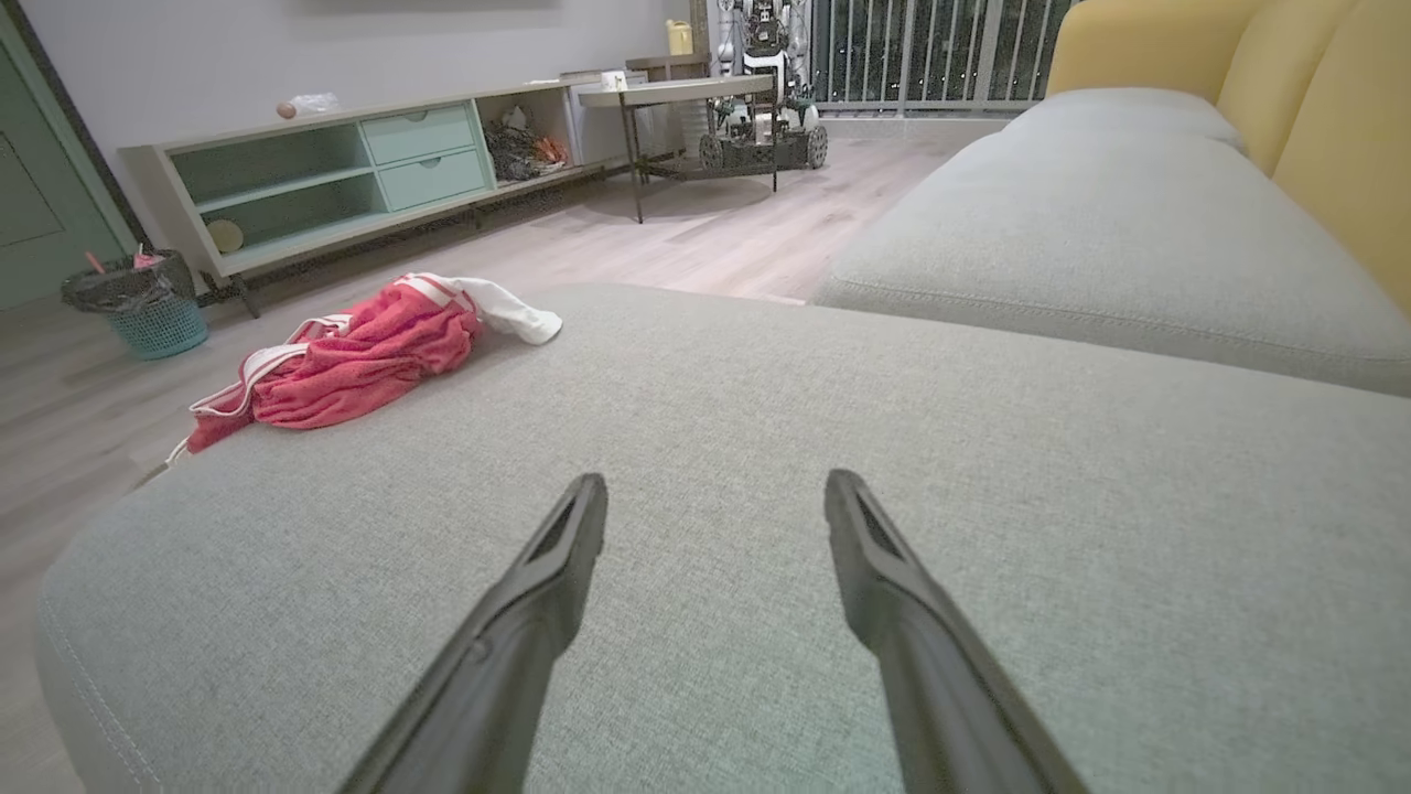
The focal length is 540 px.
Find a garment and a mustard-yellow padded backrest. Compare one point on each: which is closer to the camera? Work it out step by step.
Garment: pixel (355, 360), depth ≈ 35.5 cm
Mustard-yellow padded backrest: pixel (1291, 29), depth ≈ 119.5 cm
Comparison: 35.5 < 119.5
Answer: garment
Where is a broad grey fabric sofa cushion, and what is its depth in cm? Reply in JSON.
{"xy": [1149, 503], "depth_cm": 22.2}
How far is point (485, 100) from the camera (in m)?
2.289
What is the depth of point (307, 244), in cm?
173.3
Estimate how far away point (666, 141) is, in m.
3.248
